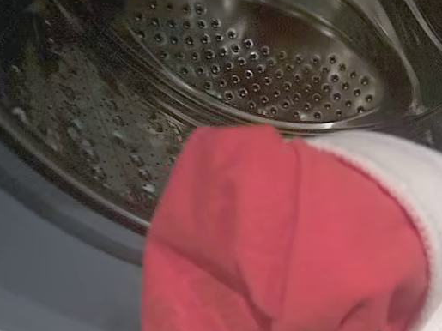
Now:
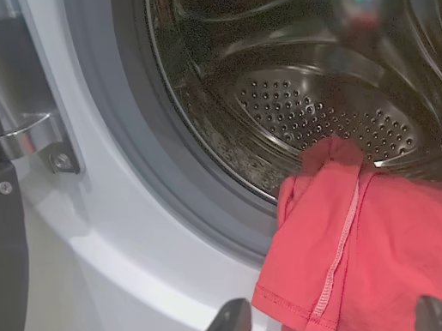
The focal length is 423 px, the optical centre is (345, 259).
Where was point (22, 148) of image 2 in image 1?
out of view
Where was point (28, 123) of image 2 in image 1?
out of view
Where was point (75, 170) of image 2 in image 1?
out of view
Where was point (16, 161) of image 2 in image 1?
out of view
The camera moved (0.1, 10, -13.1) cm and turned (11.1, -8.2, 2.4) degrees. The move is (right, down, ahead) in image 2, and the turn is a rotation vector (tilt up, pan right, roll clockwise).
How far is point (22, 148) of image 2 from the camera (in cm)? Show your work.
Match in image 1: out of view, so can't triangulate
Depth by eye ≈ 24.8 cm
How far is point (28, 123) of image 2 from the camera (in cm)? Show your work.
Match in image 1: out of view, so can't triangulate
Depth by eye ≈ 25.3 cm
